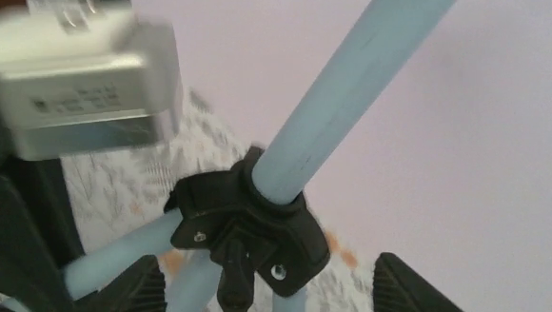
[request] Guess how far the spot at pixel x=43, y=186 is from the lens. I need it in inches. Round it. Answer in JSON.
[reply] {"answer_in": 5}
[request] Guess how far the spot at pixel x=224, y=204 is from the lens. I need it in inches. Round it. Answer in JSON.
[reply] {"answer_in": 5}
[request] Guess how far the spot at pixel x=8, y=64 is from the lens. I need it in inches. Round it. Answer in JSON.
[reply] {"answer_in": 4}
[request] Guess how far the spot at pixel x=14, y=64 is from the lens. I need it in inches. Round it. Answer in JSON.
[reply] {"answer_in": 4}
[request] Guess how far the spot at pixel x=376, y=111 is from the lens. I need it in inches. Round it. Answer in JSON.
[reply] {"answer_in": 22}
